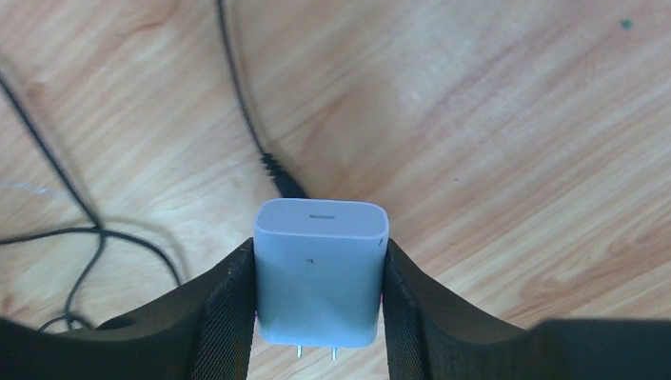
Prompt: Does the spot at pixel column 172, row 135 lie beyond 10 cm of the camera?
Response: yes

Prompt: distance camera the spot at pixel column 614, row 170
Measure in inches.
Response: Approximately 6.0 in.

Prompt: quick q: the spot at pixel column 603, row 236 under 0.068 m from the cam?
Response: no

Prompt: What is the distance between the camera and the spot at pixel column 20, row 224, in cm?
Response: The depth is 17.9 cm.

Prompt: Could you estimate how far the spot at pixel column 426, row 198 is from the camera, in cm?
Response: About 16.2 cm.

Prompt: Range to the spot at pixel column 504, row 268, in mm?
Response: Looks like 170 mm.

